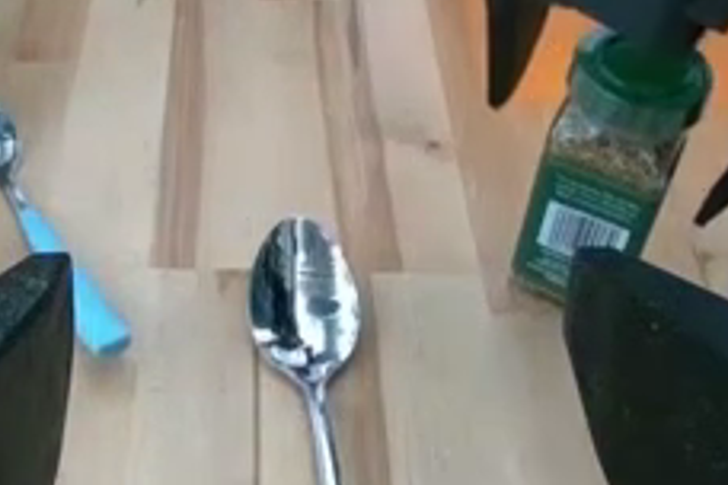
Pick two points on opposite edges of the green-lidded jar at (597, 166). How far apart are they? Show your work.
Real size ~ 4.1 cm
Endpoints: (544, 149), (665, 189)
Size in the image = sqrt((665 - 544)**2 + (189 - 149)**2) = 127 px
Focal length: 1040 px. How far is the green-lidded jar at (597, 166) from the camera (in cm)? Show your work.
Depth = focal length * real size / size in the image = 1040 * 4.1 / 127 = 33.6 cm
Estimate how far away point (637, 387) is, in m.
0.091
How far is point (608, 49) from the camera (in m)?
0.341
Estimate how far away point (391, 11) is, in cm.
53.6
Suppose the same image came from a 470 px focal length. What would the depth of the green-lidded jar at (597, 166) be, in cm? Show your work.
Depth = focal length * real size / size in the image = 470 * 4.1 / 127 = 15.2 cm
